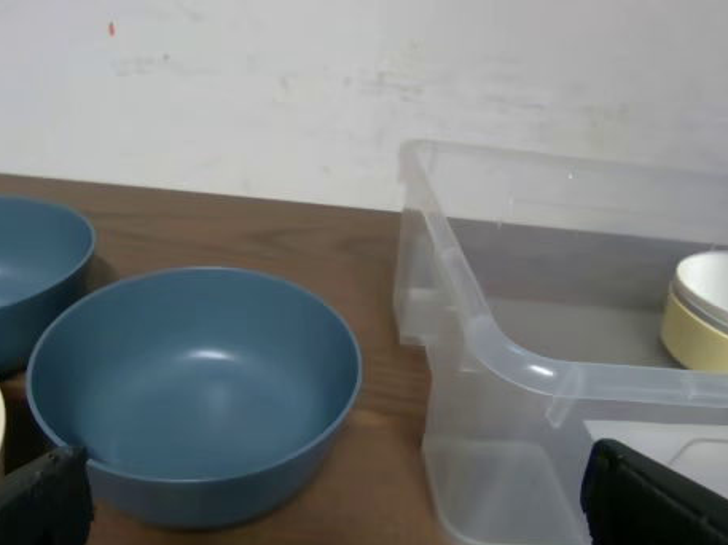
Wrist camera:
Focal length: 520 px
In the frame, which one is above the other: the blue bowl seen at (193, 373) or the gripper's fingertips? The blue bowl seen at (193, 373).
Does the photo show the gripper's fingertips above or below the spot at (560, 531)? Above.
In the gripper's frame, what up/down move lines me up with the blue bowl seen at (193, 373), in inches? Down by 5.1in.
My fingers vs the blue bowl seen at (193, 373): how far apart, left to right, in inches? Left by 3.5in.
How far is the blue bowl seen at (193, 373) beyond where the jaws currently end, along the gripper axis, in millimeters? 213mm.
